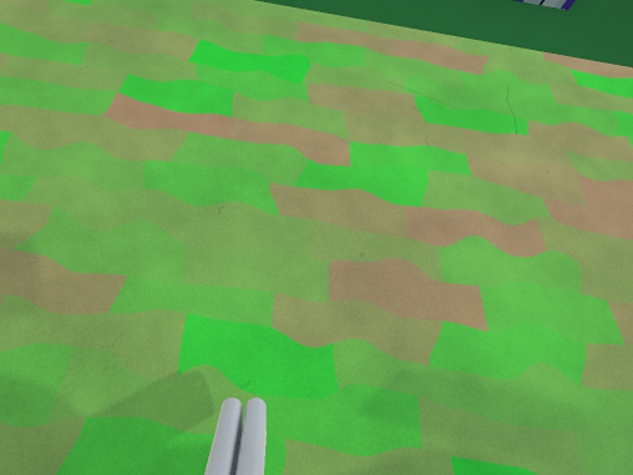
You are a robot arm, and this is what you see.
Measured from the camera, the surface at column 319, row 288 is 0.160 m away.
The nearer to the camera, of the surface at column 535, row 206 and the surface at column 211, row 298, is the surface at column 211, row 298.
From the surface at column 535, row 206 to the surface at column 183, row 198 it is 0.162 m.
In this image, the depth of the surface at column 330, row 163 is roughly 0.194 m.
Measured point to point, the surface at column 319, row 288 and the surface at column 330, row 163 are 0.064 m apart.
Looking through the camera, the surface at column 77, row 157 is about 0.167 m away.
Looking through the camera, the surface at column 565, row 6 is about 2.155 m away.
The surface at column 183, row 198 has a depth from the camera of 0.167 m.
